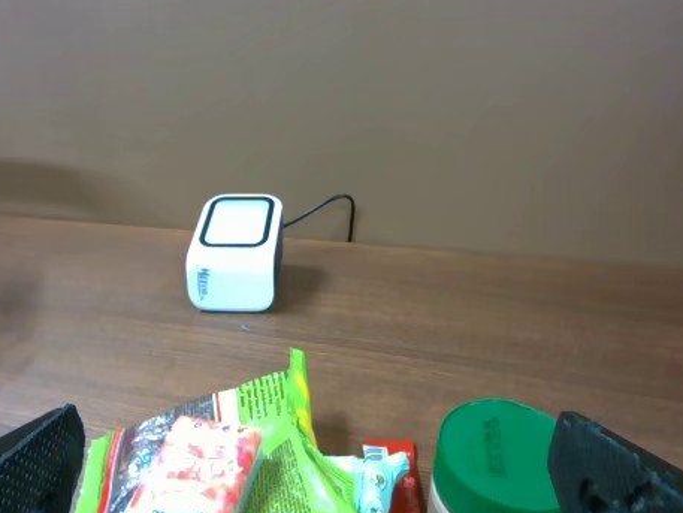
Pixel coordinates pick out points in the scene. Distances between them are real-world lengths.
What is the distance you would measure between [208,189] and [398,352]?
371 mm

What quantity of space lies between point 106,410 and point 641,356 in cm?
44.5

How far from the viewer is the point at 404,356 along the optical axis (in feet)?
1.396

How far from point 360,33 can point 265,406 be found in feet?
1.377

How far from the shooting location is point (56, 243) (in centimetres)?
65.2

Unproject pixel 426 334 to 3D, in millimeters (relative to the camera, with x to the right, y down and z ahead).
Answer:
(79, 72, 457)

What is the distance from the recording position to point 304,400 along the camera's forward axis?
1.008ft

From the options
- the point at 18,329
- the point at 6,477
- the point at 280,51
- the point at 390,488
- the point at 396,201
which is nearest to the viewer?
the point at 6,477

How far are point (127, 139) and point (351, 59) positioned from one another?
330mm

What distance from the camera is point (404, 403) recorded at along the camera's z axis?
375 mm

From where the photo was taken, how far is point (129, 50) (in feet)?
1.959

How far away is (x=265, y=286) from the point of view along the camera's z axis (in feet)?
1.559

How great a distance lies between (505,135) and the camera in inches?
21.84

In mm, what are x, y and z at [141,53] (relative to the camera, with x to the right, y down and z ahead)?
(-253, -257, 596)

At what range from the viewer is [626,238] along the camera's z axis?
57.8cm

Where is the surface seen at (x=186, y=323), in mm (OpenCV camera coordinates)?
(-153, 66, 470)

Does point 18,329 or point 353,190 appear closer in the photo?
point 18,329

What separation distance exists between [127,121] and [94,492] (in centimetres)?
50.3

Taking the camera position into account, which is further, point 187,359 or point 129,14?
point 129,14

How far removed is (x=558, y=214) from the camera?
1.910 feet

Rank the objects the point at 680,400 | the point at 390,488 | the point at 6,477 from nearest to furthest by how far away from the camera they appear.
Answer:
the point at 6,477
the point at 390,488
the point at 680,400

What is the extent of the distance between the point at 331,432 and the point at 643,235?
44.8 centimetres

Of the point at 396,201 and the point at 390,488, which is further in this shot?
the point at 396,201
